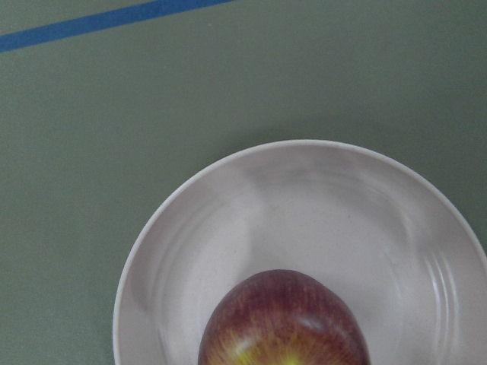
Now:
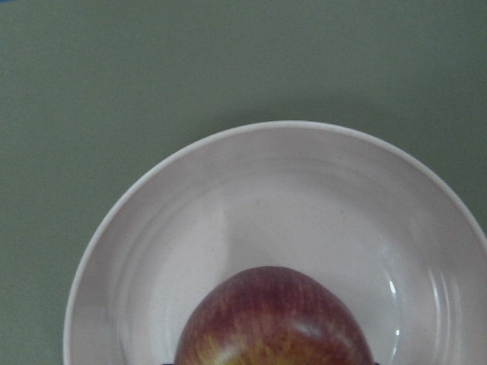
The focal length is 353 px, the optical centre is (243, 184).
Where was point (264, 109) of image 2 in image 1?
[277, 127]
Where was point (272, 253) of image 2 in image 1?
[287, 254]
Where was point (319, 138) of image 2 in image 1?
[326, 153]
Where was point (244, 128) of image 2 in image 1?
[261, 147]
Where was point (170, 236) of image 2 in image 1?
[199, 240]
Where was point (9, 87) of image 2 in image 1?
[56, 115]
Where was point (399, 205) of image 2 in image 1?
[400, 210]
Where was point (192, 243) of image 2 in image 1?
[217, 246]
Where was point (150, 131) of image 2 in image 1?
[178, 150]
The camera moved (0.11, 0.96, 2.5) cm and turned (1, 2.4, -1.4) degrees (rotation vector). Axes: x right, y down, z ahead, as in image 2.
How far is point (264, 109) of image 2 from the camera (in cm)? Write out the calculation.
Match in image 1: (277, 127)
Lens distortion: small
Corrected for the turn = (277, 127) rotated by (-1, -2.4, 1.4) degrees = (263, 134)
Disparity in y = 134 − 109 = 25 px
Pixels from centre = 134 − 184 = -50 px
Depth = (focal length × move down − pixels from centre × move ahead) / disparity = (353 × 0.96 − (-50) × 2.5) / 25 = (338.88 − (-125)) / 25 = 463.88 / 25 = 18.6 cm
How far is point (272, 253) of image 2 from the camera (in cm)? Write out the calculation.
Match in image 1: (287, 254)
Lens distortion: small
Corrected for the turn = (287, 254) rotated by (-1, -2.4, 1.4) degrees = (270, 261)
Disparity in y = 261 − 253 = 8 px, too small to triangulate
Depth by eye ≈ 18.0 cm
